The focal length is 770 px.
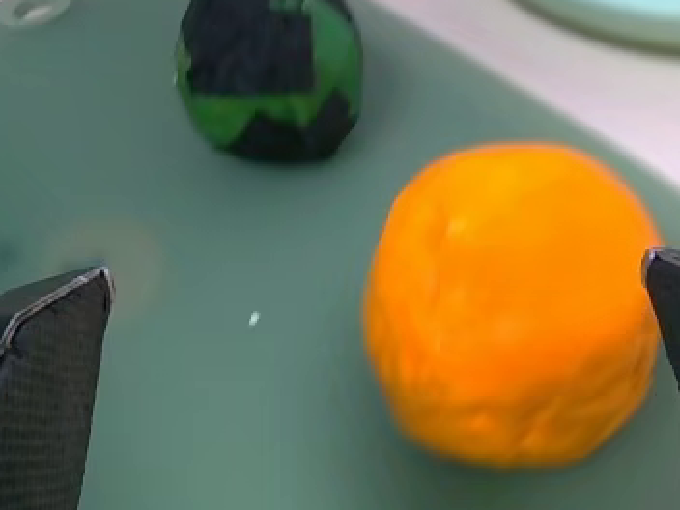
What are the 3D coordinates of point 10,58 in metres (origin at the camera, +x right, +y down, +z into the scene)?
(-0.133, -0.079, 0.300)

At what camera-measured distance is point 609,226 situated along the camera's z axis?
0.152 m

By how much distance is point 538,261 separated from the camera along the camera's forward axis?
14.8cm

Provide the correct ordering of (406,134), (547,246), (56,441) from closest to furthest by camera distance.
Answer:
(56,441) → (547,246) → (406,134)

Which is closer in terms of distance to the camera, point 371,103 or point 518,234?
point 518,234

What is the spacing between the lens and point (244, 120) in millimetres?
218

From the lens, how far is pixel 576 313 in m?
0.143

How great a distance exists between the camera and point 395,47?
0.289 m

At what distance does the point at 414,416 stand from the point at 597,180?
0.062 metres

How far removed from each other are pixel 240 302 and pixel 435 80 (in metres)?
0.114

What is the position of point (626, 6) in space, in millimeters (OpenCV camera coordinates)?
(100, -87, 268)

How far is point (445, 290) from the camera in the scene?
0.148 metres

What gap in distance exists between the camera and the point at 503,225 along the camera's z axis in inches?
6.03

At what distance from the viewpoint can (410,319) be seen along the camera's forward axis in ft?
0.491

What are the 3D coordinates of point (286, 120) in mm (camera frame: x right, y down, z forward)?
(-15, -39, 218)

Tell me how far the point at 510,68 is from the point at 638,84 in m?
0.043

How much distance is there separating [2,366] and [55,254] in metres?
0.175

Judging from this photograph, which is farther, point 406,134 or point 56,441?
point 406,134

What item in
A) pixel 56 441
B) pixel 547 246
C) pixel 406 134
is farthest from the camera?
pixel 406 134

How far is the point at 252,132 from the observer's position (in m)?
0.221

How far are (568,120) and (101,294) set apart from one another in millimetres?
197

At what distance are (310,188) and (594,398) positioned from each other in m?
0.123

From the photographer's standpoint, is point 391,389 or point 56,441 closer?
point 56,441
